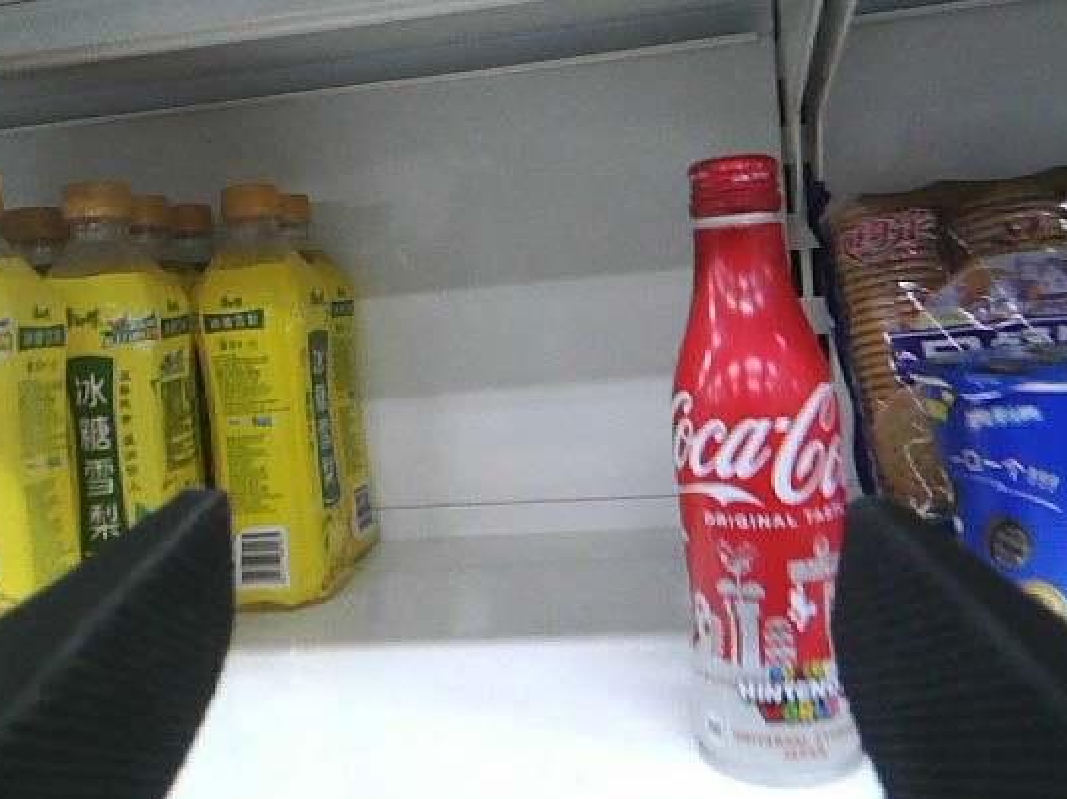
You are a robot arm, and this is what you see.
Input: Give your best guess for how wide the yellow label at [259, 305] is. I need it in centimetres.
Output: ~6.1 cm
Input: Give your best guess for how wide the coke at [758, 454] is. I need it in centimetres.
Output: ~4.9 cm
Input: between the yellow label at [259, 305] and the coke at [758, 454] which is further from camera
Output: The yellow label
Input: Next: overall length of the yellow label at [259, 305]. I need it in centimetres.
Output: ~17.3 cm
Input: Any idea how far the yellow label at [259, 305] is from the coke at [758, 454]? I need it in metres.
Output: ~0.288 m
